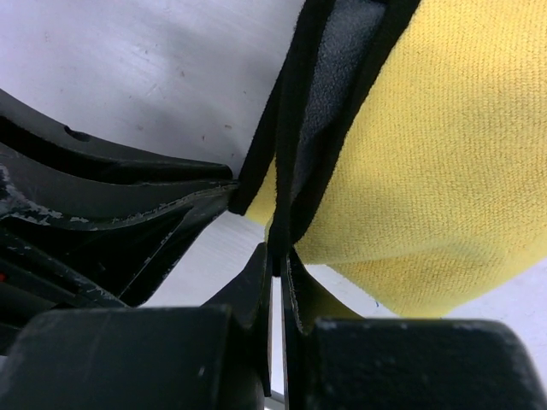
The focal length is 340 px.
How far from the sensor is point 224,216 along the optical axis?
19.9 centimetres

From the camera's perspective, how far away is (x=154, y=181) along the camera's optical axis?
0.444 ft

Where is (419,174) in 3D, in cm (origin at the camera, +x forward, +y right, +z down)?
(14.4, 6.0, -1.5)

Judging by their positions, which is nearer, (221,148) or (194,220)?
(194,220)

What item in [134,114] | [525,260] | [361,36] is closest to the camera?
[361,36]

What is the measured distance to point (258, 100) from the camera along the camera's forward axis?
162 millimetres

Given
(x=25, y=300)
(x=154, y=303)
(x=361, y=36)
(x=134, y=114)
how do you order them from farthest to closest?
(x=154, y=303) → (x=134, y=114) → (x=361, y=36) → (x=25, y=300)

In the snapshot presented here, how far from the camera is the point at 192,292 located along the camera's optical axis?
0.234m

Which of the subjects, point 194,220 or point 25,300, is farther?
point 194,220

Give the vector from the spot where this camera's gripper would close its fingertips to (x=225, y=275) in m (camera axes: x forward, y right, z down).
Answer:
(0.072, -0.035, 0.025)

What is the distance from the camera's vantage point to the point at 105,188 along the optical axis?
0.104 m

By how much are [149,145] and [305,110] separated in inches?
3.81

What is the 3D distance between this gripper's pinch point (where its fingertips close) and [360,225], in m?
0.040

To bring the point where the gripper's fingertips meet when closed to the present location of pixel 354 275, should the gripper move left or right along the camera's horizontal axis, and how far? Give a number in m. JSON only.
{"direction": "right", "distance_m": 0.039}

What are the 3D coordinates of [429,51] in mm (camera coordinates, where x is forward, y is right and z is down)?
(130, 58, -62)

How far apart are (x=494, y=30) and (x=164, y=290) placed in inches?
9.19

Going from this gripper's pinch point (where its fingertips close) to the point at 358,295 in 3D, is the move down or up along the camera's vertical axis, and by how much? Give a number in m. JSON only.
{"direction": "down", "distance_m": 0.035}

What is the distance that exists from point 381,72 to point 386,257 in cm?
8.3

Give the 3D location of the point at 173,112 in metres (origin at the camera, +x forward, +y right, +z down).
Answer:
(0.172, -0.055, -0.050)

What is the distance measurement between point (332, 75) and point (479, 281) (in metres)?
0.116

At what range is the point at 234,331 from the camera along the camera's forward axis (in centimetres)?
4.0

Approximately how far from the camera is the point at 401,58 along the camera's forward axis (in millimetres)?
133

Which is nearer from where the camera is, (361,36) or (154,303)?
(361,36)

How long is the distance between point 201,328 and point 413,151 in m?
0.132

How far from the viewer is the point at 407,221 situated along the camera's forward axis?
0.488ft

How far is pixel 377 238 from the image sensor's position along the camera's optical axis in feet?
0.507

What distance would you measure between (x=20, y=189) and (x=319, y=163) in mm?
106
